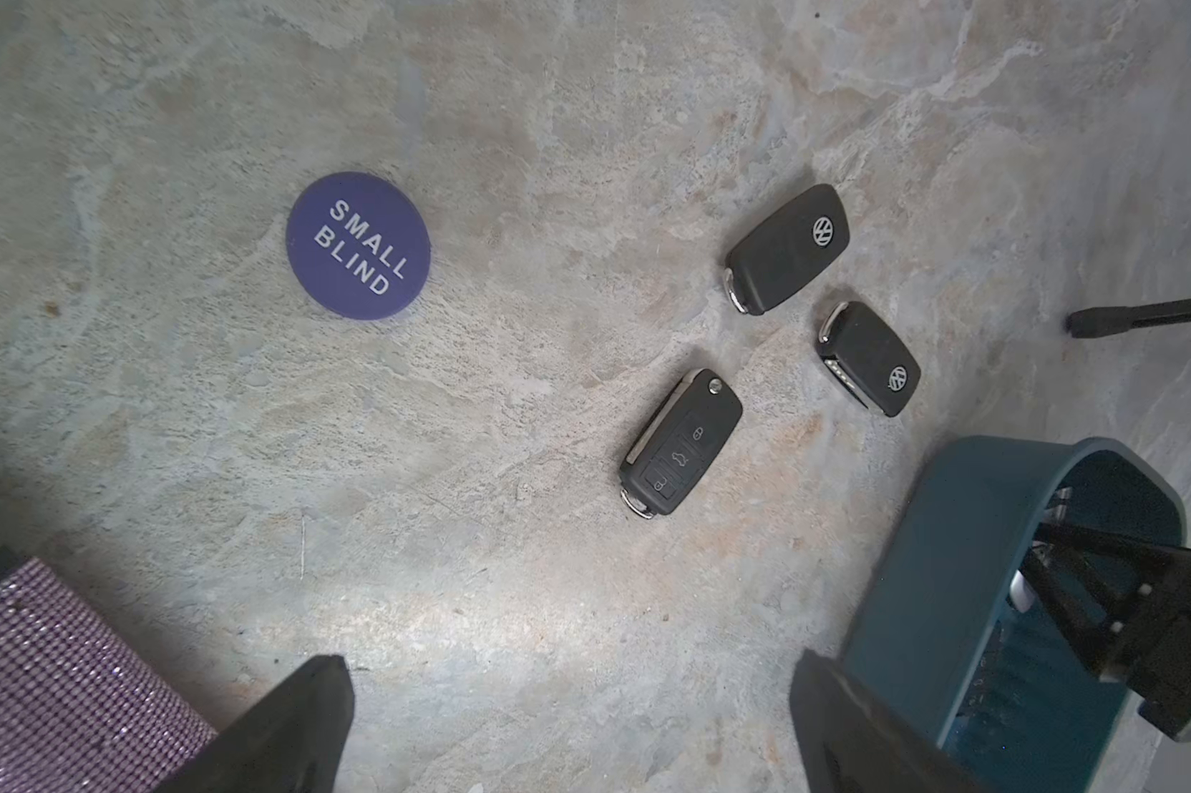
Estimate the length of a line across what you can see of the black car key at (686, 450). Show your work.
Real size ≈ 3.3 cm
Edge pixels: (648, 424), (708, 466)
Size in pixels = sqrt((708 - 648)^2 + (466 - 424)^2) = 73 px
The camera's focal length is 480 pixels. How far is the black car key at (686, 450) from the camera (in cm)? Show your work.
Distance from the camera = focal length * real size / size in pixels = 480 * 3.3 / 73 = 21.7 cm
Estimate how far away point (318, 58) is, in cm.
15.9
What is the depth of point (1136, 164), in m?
0.315
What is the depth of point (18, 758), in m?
0.127
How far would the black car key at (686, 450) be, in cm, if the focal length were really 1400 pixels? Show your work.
Distance from the camera = focal length * real size / size in pixels = 1400 * 3.3 / 73 = 63.3 cm
